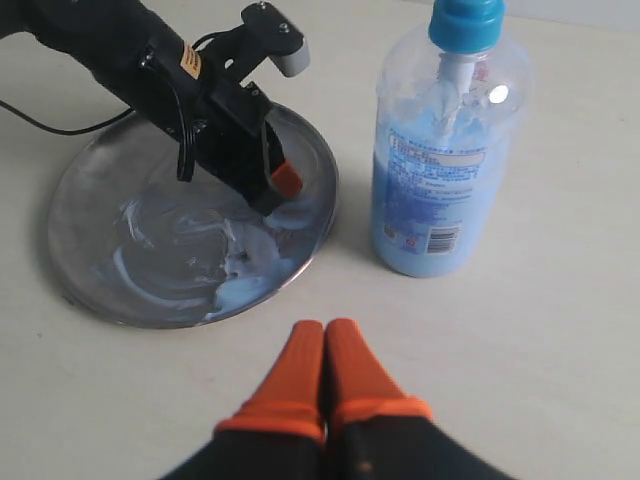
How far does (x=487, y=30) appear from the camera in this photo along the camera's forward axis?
0.245m

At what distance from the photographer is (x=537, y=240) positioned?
416 mm

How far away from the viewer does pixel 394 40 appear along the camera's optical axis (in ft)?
1.895

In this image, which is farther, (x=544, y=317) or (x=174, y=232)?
(x=174, y=232)

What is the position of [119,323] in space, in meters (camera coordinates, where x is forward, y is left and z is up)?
(0.389, 0.156, -0.080)

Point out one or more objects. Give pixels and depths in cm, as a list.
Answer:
- bottle (440, 181): 29.7 cm
- plate (90, 201): 46.6 cm
- soap (250, 285): 40.7 cm

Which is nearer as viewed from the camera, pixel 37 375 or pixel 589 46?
pixel 37 375

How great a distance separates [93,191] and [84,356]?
0.534ft

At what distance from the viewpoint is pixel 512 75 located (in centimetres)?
27.0

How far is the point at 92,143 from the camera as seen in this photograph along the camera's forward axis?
495mm

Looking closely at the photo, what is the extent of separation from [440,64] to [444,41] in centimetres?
1.3

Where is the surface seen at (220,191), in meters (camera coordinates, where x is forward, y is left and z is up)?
(0.465, 0.093, 0.028)

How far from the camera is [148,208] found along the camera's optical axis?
458 mm

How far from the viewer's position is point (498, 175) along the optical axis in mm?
314

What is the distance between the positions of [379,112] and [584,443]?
0.256m

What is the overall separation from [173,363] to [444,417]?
20.2 cm

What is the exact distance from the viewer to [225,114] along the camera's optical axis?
355 mm
